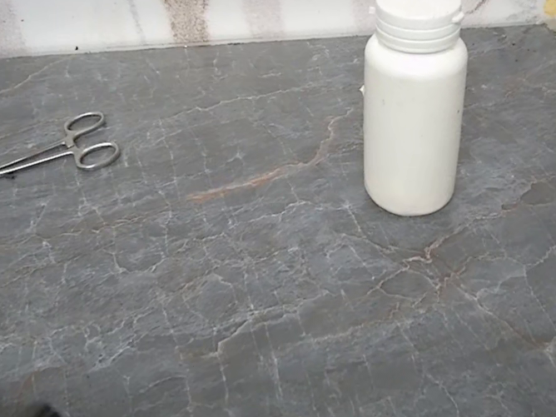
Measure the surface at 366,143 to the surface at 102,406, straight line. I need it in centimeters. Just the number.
16.0
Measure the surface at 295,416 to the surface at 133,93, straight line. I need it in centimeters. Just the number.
26.0
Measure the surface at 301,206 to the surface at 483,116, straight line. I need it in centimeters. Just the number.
13.8
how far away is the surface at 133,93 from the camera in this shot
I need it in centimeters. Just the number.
41.4
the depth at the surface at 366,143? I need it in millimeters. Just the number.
291
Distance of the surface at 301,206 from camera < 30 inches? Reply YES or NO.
YES
